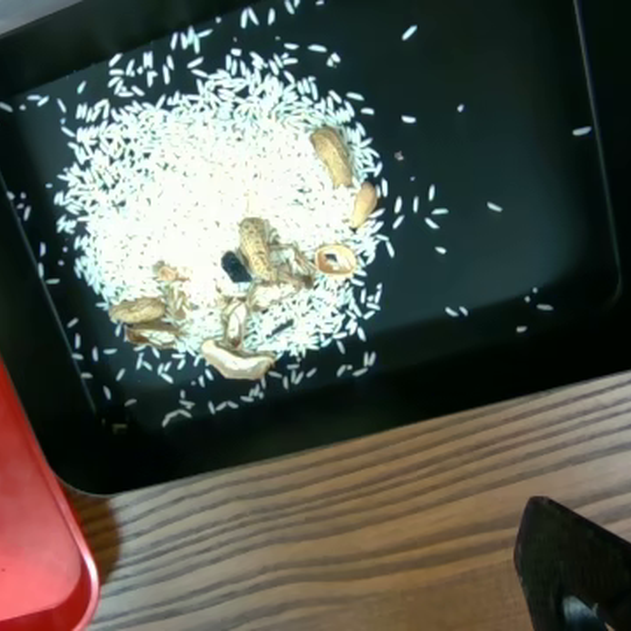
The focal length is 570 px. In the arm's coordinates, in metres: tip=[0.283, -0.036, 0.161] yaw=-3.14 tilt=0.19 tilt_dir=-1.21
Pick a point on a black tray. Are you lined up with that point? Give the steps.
Black tray: at (600, 228)
Spot straight below the gripper: (270, 303)
Error right in the image ≈ 0.137 m
Error up in the image ≈ 0.036 m
Image right, in the arm's axes = (cos(yaw), sin(yaw)) = (cos(-3.14), sin(-3.14)) = (-1.000, -0.002)
Image up, in the arm's axes = (-sin(yaw), cos(yaw)) = (0.002, -1.000)
Move = error right × image right + error up × image up = 0.137 × (-1.000, -0.002) + 0.036 × (0.002, -1.000) = (-0.137, -0.036) m
Goal = tip + move = (0.283, -0.036) + (-0.137, -0.036) = (0.146, -0.072) m
Length of the move = √((-0.137)² + (-0.036)²) = 0.142 m
Lined up (within 0.02 m)? 0.142 ≥ 0.02, so no
